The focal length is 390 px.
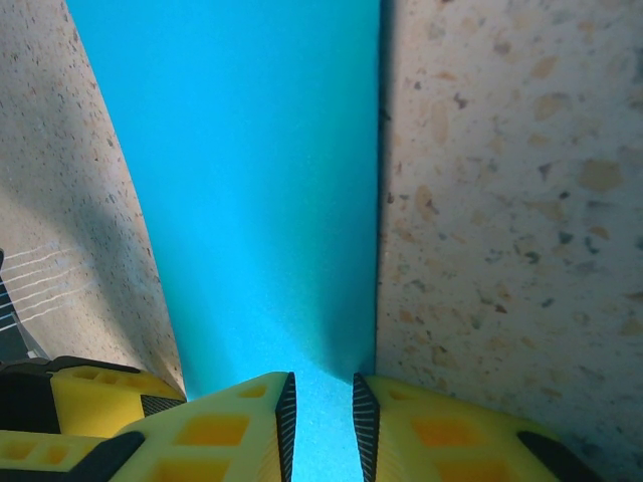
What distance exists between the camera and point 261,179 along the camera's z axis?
0.091 m

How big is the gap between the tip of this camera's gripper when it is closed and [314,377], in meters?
0.011

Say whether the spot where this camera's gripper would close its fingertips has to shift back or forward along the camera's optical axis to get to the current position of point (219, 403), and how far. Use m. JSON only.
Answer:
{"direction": "back", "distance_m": 0.020}

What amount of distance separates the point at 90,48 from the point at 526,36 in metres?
0.133

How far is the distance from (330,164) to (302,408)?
0.241 feet

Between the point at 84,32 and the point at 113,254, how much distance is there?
0.315 feet

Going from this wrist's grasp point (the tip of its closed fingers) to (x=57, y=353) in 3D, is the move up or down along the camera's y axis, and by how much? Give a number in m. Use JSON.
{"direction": "down", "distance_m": 0.090}

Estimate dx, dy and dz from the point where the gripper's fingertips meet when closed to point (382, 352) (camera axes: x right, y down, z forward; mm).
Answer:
(11, -12, -9)

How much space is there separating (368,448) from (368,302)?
32 millimetres

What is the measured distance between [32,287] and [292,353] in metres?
0.401

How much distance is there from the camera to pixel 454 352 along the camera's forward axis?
0.071 m

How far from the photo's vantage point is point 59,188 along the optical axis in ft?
0.676

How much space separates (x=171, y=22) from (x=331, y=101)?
5.2cm

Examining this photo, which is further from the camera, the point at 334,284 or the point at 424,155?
the point at 334,284

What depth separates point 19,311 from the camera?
56.2 cm

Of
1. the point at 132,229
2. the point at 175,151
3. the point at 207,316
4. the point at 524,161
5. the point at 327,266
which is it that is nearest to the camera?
the point at 524,161

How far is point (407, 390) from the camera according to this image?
79 mm

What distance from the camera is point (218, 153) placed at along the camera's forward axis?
9.8cm

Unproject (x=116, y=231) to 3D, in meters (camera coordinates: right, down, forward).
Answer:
(-0.090, -0.006, 0.169)

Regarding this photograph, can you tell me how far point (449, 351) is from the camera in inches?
2.82

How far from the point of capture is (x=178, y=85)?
10.0 centimetres

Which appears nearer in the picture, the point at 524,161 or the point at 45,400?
the point at 524,161

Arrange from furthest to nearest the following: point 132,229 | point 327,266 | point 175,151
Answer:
point 132,229, point 175,151, point 327,266

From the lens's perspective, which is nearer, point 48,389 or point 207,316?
point 207,316

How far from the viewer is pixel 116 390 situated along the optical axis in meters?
0.177

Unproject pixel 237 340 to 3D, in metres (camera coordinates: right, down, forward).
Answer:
(-0.028, 0.031, 0.127)

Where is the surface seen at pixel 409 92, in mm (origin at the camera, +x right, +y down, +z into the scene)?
(13, -23, 60)
